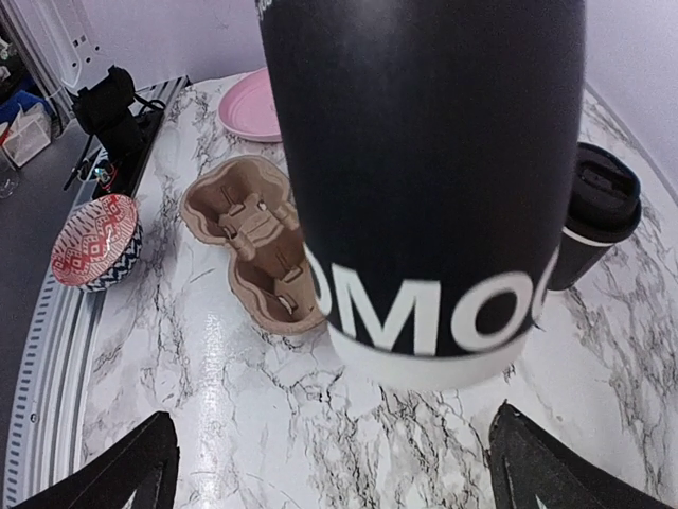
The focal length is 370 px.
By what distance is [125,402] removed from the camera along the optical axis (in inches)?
10.96

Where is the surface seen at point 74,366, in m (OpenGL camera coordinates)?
(-0.268, -0.119, -0.305)

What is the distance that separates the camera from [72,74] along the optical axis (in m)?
0.325

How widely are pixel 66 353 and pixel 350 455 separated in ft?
1.022

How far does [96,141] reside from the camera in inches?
21.06

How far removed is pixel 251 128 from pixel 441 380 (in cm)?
45.4

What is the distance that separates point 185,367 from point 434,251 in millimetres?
290

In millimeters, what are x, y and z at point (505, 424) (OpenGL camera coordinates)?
(48, -47, -85)

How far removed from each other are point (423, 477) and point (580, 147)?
270 mm

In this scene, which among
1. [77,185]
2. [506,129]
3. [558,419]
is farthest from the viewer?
[77,185]

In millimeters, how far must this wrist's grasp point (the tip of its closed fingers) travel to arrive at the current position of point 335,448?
178

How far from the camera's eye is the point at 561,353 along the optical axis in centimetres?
25.8

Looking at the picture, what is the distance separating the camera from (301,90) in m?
0.062

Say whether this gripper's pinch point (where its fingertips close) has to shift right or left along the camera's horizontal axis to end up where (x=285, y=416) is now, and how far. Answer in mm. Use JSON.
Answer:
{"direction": "left", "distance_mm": 36}

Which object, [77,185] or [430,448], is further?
[77,185]

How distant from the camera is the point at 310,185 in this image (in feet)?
0.240

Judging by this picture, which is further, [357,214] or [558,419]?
[558,419]

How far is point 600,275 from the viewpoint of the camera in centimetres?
29.1

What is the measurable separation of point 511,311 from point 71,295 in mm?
450

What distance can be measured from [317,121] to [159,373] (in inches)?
12.03

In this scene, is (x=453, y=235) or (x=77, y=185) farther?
(x=77, y=185)

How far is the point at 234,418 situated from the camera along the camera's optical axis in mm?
265

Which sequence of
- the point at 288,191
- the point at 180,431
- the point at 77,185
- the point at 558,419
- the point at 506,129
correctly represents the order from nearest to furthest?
the point at 506,129 → the point at 558,419 → the point at 180,431 → the point at 288,191 → the point at 77,185

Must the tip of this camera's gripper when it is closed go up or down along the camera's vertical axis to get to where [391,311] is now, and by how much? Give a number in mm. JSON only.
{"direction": "up", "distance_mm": 39}

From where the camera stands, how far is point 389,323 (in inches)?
3.03

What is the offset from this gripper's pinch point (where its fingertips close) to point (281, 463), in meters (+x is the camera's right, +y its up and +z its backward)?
(-0.038, -0.107, -0.148)

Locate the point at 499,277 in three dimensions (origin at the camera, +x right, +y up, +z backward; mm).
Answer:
(34, -5, -67)
